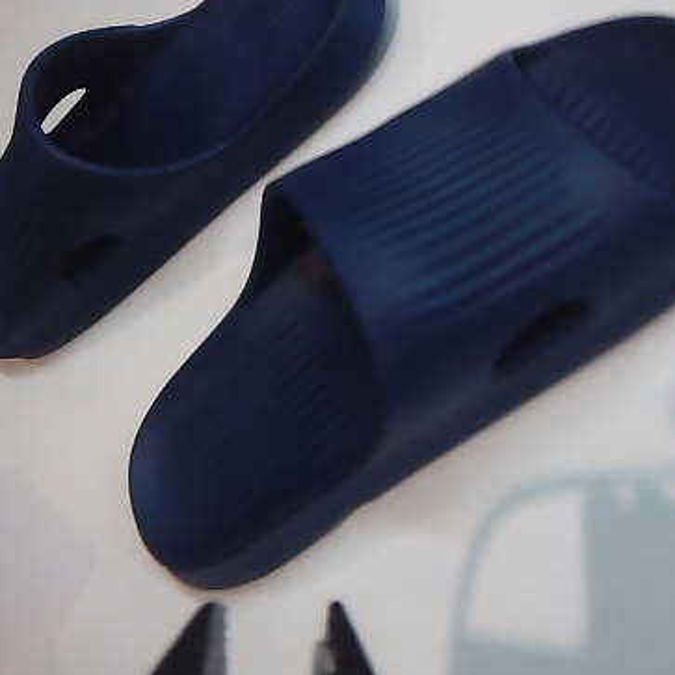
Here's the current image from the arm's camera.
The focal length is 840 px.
Only counting the approach direction, the slipper at (450,259) is forward of the fingertip plane by 15.8 centimeters.
Aligning the TCP with the slipper at (450,259) requires a shift to the right.
